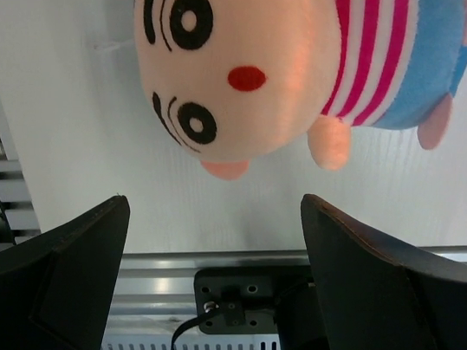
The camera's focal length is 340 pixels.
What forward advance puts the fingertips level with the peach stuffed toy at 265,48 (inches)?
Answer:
Around 1.5 inches to go.
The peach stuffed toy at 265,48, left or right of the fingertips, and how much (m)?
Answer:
That's 0.020 metres right.
